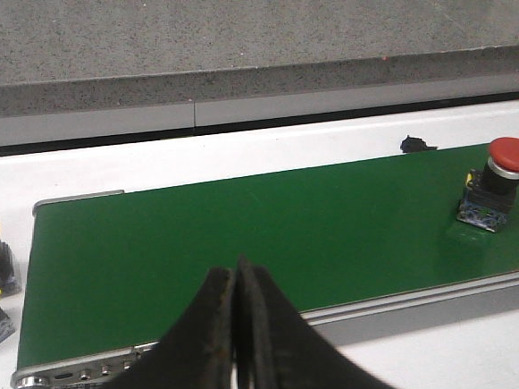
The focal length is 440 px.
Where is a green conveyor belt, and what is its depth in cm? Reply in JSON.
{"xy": [353, 232], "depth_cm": 37.4}
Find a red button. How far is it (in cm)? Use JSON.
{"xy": [504, 147], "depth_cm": 35.1}
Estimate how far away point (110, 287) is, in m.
0.33
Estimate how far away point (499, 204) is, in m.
0.36
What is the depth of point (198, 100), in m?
0.53
